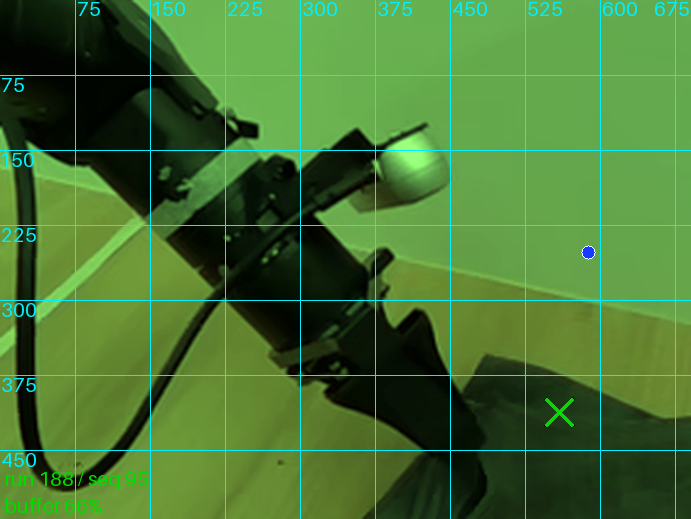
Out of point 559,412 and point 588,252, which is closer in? point 559,412
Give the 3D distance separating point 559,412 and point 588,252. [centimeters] 12.8 centimetres
